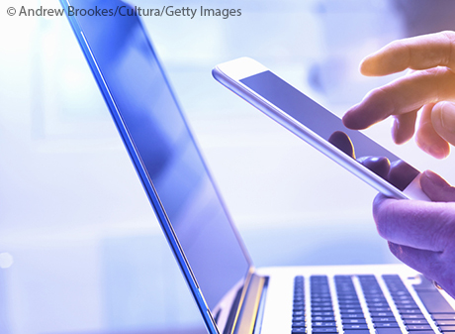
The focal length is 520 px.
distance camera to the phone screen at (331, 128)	266 mm
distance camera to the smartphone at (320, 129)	257 mm
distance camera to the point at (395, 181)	248 mm
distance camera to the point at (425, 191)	250 mm
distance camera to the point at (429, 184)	251 mm
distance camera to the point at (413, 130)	319 mm
